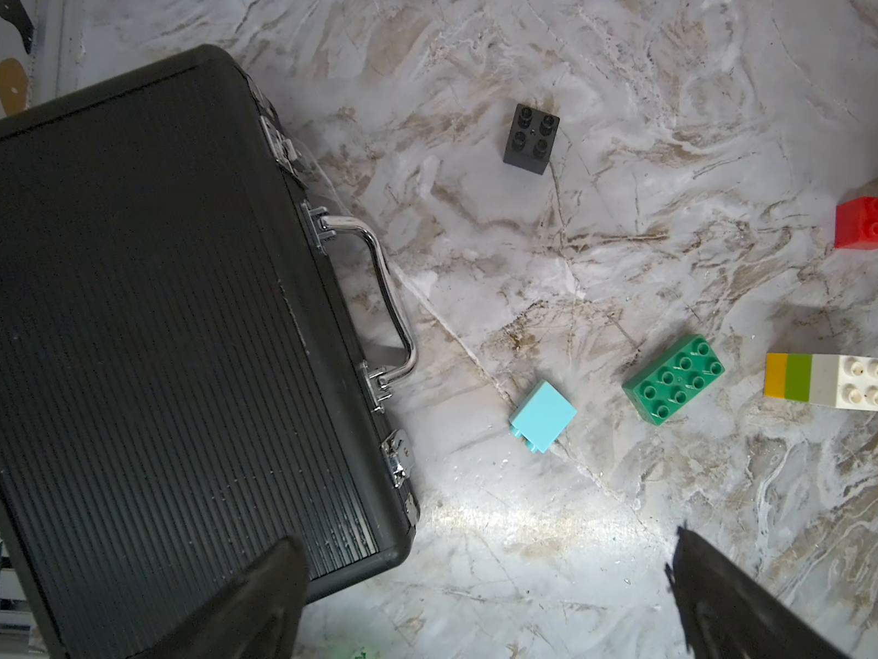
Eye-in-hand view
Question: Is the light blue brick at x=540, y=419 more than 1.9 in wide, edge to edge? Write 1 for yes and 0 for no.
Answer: 0

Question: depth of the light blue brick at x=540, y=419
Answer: around 0.265 m

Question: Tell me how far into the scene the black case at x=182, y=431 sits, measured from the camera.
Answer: around 0.205 m

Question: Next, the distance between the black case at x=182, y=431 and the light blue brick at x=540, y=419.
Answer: around 0.215 m

